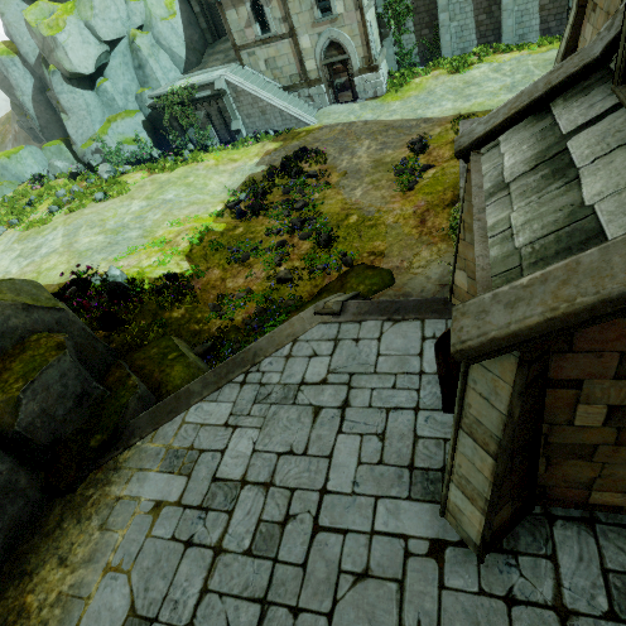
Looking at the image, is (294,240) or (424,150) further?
(424,150)

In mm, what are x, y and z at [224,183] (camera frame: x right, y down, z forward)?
(-4801, -7137, 22300)

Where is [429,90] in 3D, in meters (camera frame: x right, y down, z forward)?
(7.02, -13.35, 23.19)

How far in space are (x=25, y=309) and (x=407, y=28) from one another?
1077 inches

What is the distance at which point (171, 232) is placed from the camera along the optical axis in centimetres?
1793

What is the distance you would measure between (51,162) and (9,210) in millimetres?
4628

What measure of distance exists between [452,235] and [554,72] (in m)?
6.47

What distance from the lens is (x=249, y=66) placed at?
2574 cm

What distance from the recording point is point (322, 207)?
662 inches

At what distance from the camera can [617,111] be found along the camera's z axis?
4244mm

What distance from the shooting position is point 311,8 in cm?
2249

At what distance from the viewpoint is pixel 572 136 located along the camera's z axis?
459 cm

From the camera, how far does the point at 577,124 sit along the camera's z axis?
4.65m

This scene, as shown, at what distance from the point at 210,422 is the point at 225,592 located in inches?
130

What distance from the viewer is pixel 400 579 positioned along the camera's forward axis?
5.92 m

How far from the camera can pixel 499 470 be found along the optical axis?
14.5ft

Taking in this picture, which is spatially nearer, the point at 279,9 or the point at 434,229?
the point at 434,229

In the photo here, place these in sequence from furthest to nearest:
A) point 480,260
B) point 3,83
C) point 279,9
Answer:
point 3,83, point 279,9, point 480,260

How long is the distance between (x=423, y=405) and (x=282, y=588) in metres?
3.79

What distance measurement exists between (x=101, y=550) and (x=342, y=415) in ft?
16.3

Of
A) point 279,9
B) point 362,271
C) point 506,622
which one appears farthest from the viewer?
point 279,9

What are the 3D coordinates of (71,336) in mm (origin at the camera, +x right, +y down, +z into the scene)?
(-6128, 567, 10849)

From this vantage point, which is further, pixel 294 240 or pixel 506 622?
pixel 294 240
